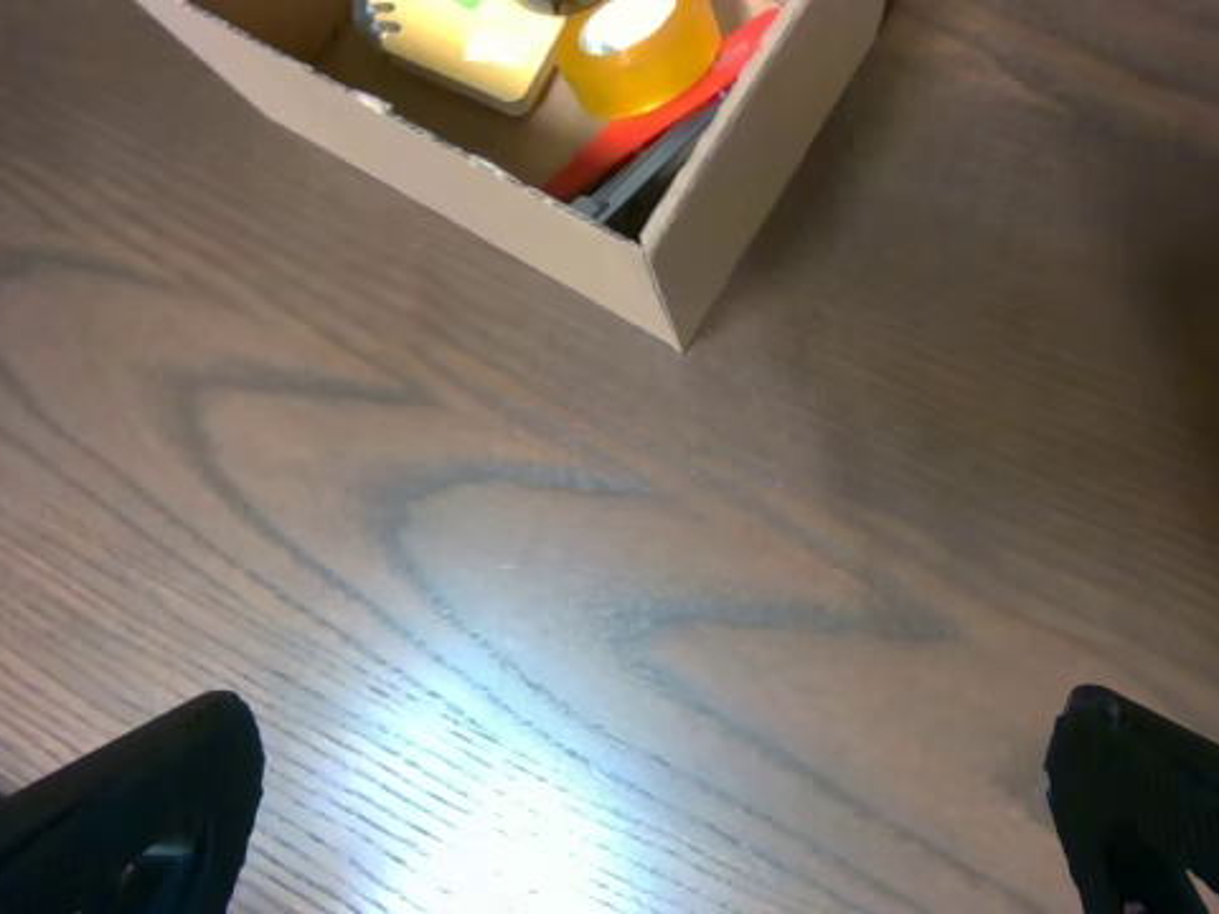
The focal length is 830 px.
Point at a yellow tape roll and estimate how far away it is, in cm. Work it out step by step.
Pixel: (641, 41)
Endpoints: (557, 59), (714, 59)
Size in the image = 714 - 557 = 157 px
True size ~ 5.2 cm
Distance from the camera = focal length * true size / size in the image = 830 * 5.2 / 157 = 27.5 cm
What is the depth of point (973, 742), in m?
0.264
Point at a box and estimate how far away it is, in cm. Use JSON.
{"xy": [438, 143], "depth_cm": 20.2}
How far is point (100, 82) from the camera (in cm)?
33.3
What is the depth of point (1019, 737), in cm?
26.2
